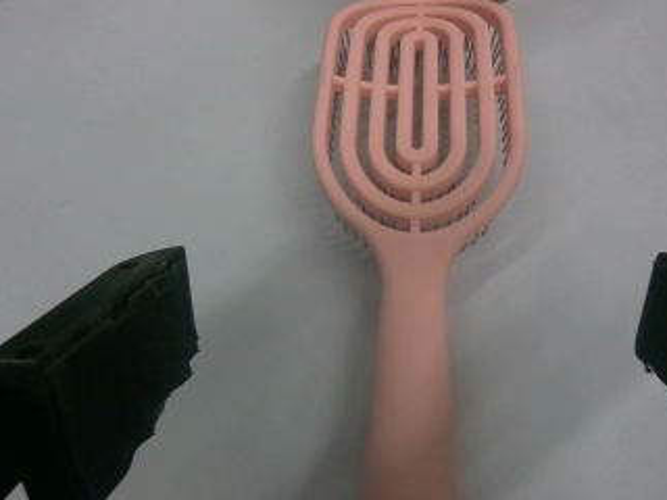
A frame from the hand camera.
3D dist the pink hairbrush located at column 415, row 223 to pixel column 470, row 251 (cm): 3
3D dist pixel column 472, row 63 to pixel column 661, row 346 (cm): 12
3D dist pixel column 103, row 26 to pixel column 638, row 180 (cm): 27
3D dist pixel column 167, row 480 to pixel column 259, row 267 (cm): 8
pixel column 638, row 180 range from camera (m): 0.17
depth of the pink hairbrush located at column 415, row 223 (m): 0.15
